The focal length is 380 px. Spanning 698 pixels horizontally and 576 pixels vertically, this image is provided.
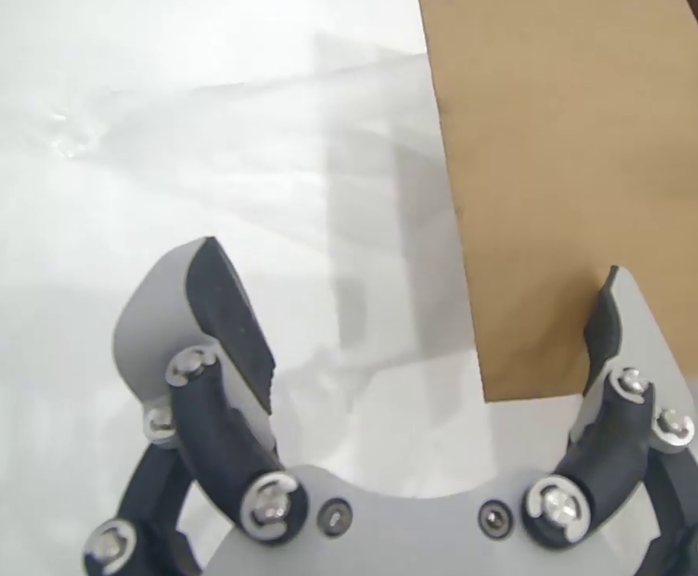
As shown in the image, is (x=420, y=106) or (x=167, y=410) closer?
(x=167, y=410)

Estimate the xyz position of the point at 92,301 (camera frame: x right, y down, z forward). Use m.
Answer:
(-0.116, 0.005, 0.190)

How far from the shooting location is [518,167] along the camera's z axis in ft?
0.416

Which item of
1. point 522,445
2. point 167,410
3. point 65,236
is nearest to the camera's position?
point 167,410

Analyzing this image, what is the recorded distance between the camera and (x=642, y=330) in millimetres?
85

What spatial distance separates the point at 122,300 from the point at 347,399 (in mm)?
121

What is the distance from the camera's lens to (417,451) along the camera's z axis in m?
0.221

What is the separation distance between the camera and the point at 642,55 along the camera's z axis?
0.125m

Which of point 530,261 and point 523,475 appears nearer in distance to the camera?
point 523,475

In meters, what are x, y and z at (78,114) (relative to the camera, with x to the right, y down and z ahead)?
(-0.139, -0.089, 0.204)

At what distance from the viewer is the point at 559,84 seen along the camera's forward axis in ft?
0.423

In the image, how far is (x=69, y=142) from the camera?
20.0 cm

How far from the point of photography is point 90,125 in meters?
0.205

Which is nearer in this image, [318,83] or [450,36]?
[450,36]

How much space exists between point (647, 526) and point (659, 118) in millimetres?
292

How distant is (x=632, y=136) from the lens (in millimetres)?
120

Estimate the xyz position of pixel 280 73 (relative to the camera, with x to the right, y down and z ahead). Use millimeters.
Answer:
(-47, -142, 249)

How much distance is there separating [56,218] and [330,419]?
0.164 meters

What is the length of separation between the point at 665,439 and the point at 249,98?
0.258 m

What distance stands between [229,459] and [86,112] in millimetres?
213

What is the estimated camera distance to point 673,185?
0.115 meters

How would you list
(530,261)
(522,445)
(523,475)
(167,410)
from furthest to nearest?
1. (522,445)
2. (530,261)
3. (167,410)
4. (523,475)

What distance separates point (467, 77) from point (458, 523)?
0.477 ft
